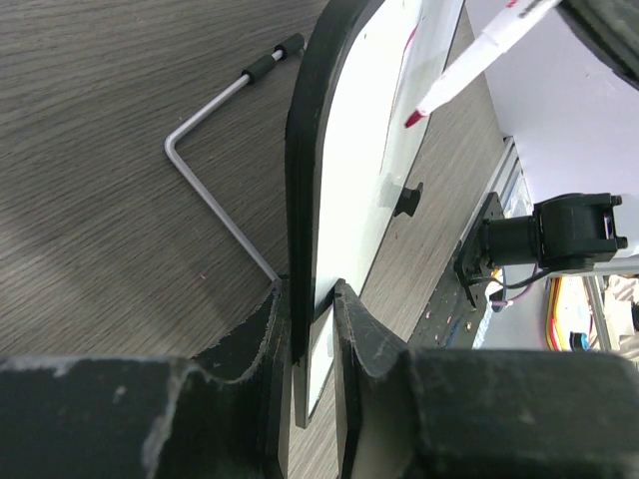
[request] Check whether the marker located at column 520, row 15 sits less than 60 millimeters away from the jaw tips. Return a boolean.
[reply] False
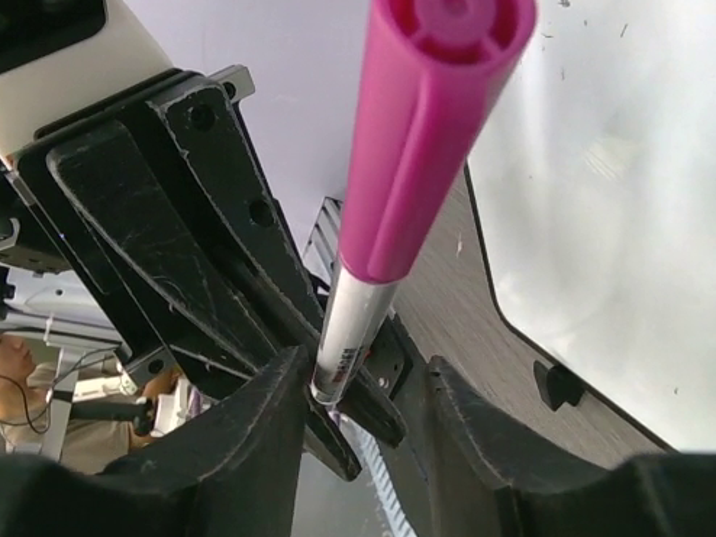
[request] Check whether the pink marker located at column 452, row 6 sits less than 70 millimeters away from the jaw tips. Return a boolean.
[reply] False
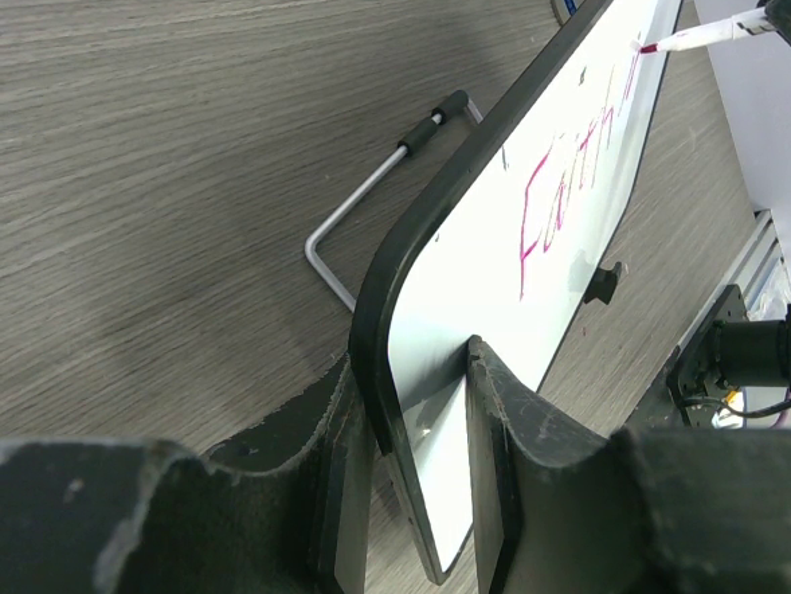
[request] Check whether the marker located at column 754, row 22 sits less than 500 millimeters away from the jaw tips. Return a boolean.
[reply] True
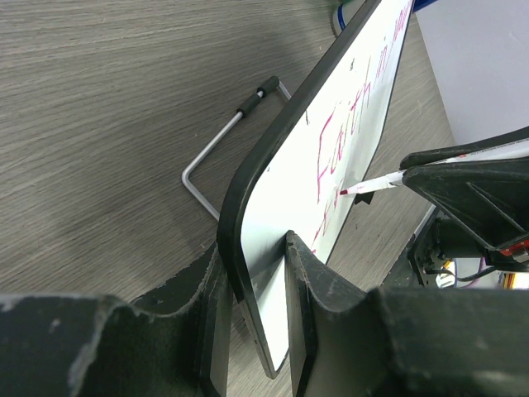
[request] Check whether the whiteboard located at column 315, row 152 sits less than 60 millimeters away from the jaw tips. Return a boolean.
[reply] True
